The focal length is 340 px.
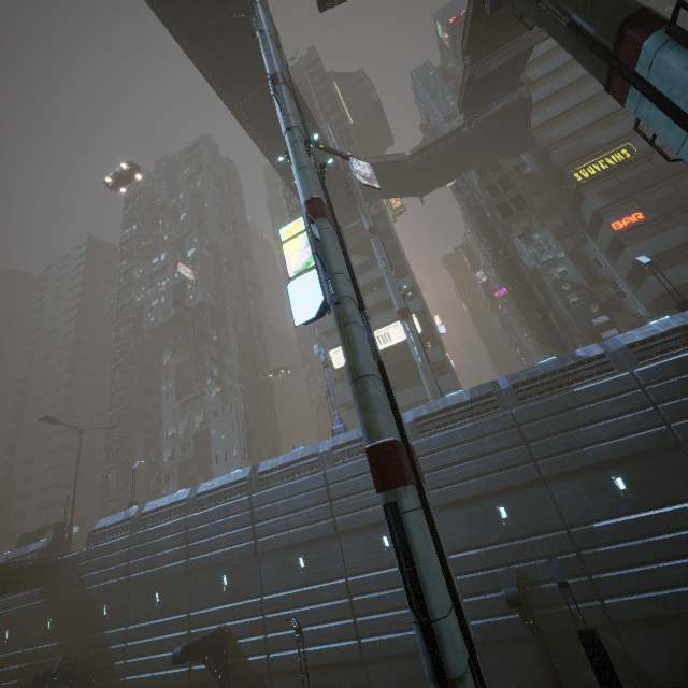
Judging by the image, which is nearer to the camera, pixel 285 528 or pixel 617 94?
pixel 617 94

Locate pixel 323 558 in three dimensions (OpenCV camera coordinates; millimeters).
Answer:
(-1269, 12985, 20828)

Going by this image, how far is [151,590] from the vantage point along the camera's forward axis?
25156 millimetres

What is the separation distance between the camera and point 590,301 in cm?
2923

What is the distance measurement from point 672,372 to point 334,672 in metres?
23.3

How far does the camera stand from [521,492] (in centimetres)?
1777

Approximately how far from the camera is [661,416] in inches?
650

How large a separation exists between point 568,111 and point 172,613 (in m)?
55.5

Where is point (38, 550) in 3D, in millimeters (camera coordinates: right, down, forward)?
(-28269, 19128, 31797)

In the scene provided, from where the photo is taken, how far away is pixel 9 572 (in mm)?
26188

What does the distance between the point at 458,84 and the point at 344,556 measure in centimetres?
5562

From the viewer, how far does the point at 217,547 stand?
23.8m

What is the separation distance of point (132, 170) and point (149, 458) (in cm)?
3753

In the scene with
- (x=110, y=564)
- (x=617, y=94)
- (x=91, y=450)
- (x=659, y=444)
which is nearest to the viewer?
(x=617, y=94)

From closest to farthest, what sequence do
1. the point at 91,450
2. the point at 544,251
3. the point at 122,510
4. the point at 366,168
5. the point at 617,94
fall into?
the point at 617,94
the point at 544,251
the point at 366,168
the point at 122,510
the point at 91,450

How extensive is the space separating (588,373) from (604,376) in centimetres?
85

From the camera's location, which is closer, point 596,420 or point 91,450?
point 596,420

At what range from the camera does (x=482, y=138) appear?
33875 mm

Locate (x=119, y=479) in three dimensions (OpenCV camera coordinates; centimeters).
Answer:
(-3329, 2020, 5109)

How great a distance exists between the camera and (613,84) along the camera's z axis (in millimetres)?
11062

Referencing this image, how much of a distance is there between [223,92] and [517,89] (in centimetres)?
2613

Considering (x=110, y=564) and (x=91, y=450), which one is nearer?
(x=110, y=564)

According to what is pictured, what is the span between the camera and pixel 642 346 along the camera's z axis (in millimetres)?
17891
